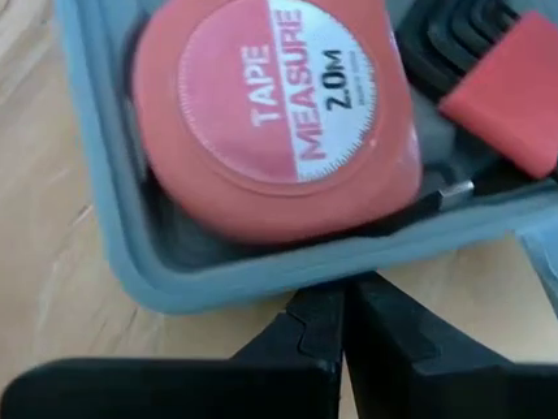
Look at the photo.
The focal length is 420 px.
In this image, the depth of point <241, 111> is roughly 8.3 centimeters.
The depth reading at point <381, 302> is 7.8 centimeters.
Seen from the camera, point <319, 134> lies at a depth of 8.3 centimeters.
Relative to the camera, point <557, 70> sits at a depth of 10.1 centimeters.
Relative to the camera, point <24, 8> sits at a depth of 10.3 centimeters.
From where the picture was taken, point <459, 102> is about 9.6 centimeters away.
